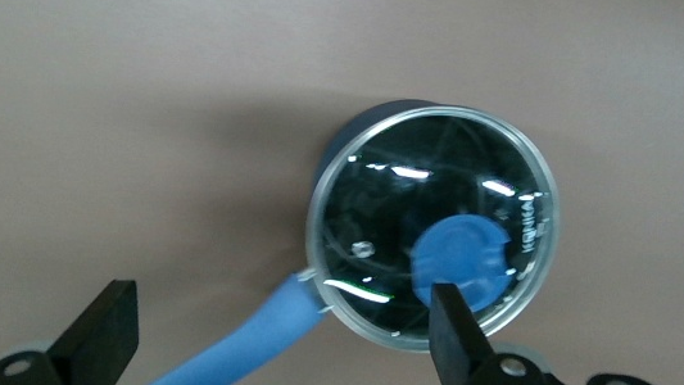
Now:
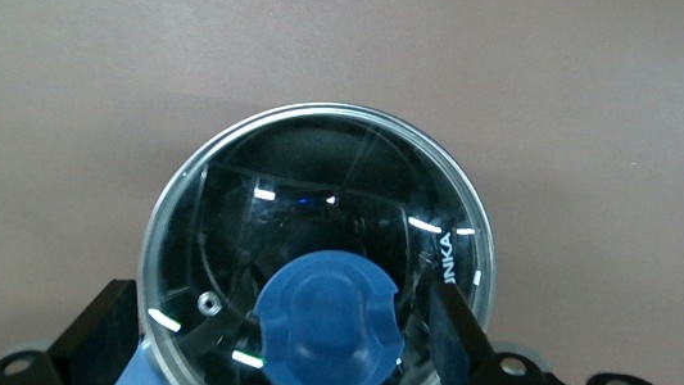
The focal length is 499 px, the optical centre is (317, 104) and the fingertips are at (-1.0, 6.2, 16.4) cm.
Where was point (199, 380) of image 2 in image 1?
[346, 303]
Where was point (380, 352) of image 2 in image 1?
[495, 279]
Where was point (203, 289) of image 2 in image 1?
[356, 239]
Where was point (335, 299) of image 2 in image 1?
[463, 246]
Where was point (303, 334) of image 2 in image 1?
[442, 269]
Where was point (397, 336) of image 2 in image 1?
[504, 270]
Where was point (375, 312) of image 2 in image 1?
[490, 254]
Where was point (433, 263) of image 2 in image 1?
[513, 221]
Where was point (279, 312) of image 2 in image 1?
[427, 254]
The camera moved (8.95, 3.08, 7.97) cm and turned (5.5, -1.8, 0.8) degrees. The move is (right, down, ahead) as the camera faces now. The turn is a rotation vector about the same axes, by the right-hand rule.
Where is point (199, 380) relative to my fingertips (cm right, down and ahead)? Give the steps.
Same point in image 1: (346, 303)
Lens distortion: small
Corrected for the turn = (346, 303) rotated by (-5.5, 1.8, -0.8) degrees = (367, 361)
Parallax in x = 367 - 199 = 168 px
Pixels from centre = 367 - 317 = 50 px
Depth = (focal length · move right - pixels from centre · move ahead) / parallax = (499 · 8.95 - 50 · 7.97) / 168 = (4466.05 - 398.5) / 168 = 4067.55 / 168 = 24.2 cm
Right of the camera = (x - centre x) · depth / focal length = (199 - 317) · 24.2 / 499 = -5.7 cm
Down from the camera = (y - centre y) · depth / focal length = (380 - 104) · 24.2 / 499 = 13.4 cm
Offset = (right, down, depth) - fingertips = (-5.7, 13.4, 24.2) - (-1.0, 6.2, 16.4) = (-4.7, 7.2, 7.8) cm
If I closed now, would that point be between the fingertips? no
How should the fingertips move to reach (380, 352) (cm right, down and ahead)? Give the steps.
Same point in image 1: (495, 279)
Lens distortion: small
Corrected for the turn = (495, 279) rotated by (-5.5, 1.8, -0.8) degrees = (523, 335)
Parallax in x = 523 - 380 = 143 px
Pixels from centre = 523 - 317 = 206 px
Depth = (focal length · move right - pixels from centre · move ahead) / parallax = (499 · 8.95 - 206 · 7.97) / 143 = (4466.05 - 1641.82) / 143 = 2824.23 / 143 = 19.7 cm
Right of the camera = (x - centre x) · depth / focal length = (380 - 317) · 19.7 / 499 = 2.5 cm
Down from the camera = (y - centre y) · depth / focal length = (352 - 104) · 19.7 / 499 = 9.8 cm
Offset = (right, down, depth) - fingertips = (2.5, 9.8, 19.7) - (-1.0, 6.2, 16.4) = (3.5, 3.6, 3.3) cm
If I closed now, would that point be between the fingertips? no
